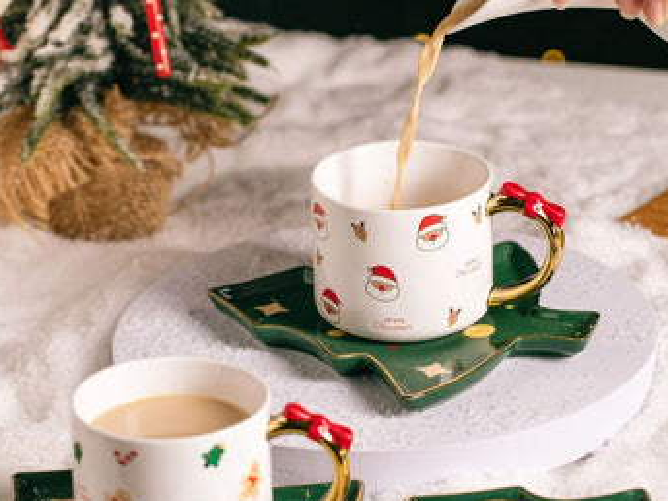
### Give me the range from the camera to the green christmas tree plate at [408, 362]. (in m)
Around 1.007 metres.

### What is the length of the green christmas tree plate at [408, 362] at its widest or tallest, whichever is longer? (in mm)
That's around 181 millimetres.

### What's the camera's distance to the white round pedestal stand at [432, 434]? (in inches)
It's about 38.0 inches away.

